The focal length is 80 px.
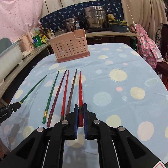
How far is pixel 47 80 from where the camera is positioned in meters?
0.323

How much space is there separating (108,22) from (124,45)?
2.144 ft

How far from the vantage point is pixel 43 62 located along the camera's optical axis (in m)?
0.503

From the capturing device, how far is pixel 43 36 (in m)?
0.969

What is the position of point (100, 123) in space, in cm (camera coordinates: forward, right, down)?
(7.0, 1.6, 3.8)

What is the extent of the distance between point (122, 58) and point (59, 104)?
32.1 cm

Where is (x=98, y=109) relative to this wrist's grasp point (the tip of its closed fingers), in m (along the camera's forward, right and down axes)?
(0.055, 0.039, 0.020)

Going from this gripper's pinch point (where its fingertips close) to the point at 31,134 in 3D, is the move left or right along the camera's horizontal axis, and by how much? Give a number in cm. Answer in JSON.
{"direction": "left", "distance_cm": 4.1}

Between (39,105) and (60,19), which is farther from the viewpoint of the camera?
(60,19)

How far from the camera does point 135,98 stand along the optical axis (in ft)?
0.580

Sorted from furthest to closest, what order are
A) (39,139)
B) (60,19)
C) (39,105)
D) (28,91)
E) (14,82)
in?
1. (60,19)
2. (14,82)
3. (28,91)
4. (39,105)
5. (39,139)

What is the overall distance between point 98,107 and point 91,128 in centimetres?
12.4

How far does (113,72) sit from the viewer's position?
0.873 ft

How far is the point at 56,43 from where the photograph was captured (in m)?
0.347

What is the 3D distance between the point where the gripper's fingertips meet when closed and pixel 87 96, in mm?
92

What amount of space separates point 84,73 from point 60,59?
0.655 feet

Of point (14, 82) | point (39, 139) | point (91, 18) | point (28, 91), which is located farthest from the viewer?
point (91, 18)

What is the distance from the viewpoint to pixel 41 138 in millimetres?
47

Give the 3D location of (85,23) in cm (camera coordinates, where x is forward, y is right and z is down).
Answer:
(104.6, 3.5, -101.0)

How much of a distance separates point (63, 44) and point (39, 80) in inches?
8.20

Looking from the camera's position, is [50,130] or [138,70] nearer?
[50,130]

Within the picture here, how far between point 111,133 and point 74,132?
34mm

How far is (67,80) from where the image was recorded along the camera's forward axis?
28.3cm

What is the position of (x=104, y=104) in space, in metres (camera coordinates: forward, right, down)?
(0.189, 0.051, 0.051)

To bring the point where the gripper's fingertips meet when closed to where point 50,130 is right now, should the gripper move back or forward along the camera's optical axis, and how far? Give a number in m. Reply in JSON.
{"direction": "back", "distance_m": 0.065}

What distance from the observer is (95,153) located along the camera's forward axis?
0.109 meters

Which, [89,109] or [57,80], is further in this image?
[57,80]
